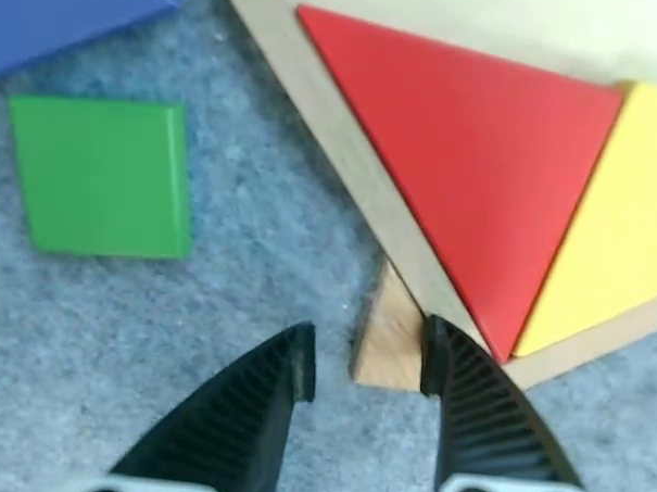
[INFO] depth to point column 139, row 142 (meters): 0.093
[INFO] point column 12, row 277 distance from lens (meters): 0.111
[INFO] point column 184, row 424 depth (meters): 0.089
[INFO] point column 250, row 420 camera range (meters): 0.090
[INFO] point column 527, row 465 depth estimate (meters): 0.079
